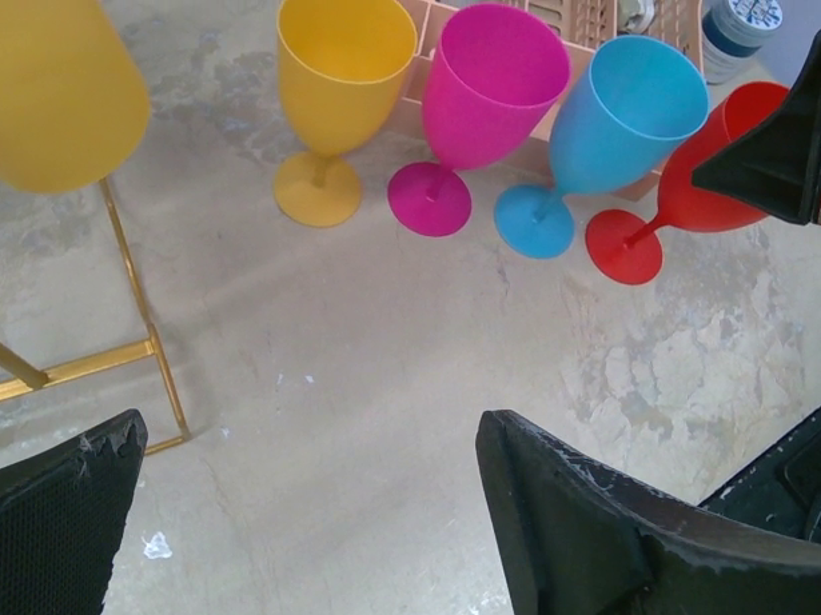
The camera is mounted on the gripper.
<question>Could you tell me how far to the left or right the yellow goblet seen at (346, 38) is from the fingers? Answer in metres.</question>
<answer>Maybe 0.004 metres to the right.</answer>
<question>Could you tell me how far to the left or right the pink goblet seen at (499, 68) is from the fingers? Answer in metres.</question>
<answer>Maybe 0.108 metres to the right.</answer>
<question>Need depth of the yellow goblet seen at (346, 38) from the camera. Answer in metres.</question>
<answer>0.372 metres.</answer>
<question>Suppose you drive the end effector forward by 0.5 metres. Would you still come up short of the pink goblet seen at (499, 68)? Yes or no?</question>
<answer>no</answer>
